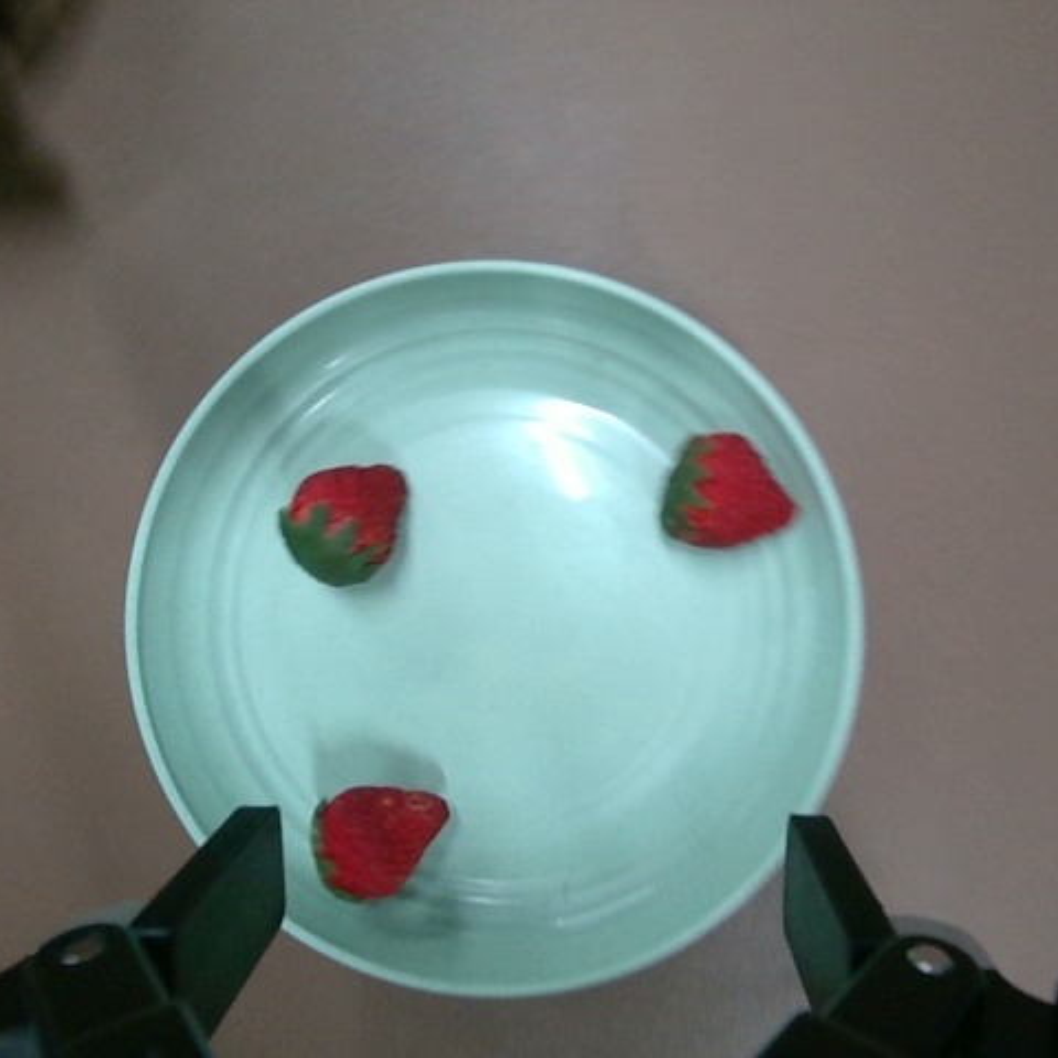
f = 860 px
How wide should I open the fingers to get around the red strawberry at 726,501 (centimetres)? 3.2 centimeters
